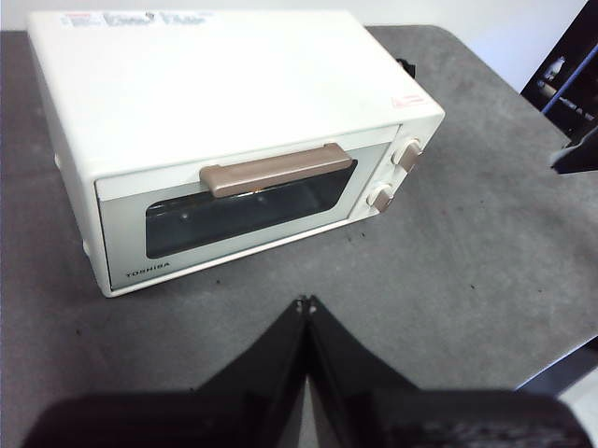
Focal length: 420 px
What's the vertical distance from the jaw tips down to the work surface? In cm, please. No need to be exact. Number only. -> 32
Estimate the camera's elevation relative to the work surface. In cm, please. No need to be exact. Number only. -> 43
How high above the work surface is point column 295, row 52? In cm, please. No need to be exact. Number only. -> 20
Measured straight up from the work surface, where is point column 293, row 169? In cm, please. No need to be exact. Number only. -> 19
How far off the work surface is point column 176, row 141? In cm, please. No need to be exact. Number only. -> 20
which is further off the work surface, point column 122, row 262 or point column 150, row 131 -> point column 150, row 131
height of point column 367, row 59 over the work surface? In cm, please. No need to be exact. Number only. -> 20
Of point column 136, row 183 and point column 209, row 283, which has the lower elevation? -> point column 209, row 283
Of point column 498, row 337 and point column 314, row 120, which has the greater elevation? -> point column 314, row 120
